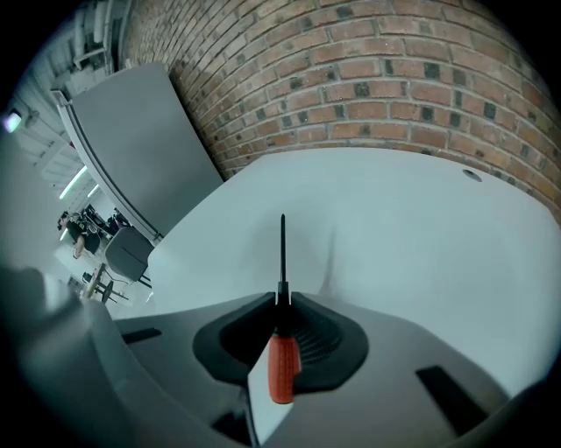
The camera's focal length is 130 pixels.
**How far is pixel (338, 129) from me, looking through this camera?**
34 cm

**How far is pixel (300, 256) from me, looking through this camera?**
16 cm

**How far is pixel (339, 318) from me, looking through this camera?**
6 cm

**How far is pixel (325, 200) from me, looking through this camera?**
22 cm

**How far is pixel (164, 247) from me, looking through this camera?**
30 cm

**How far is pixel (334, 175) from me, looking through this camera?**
27 cm

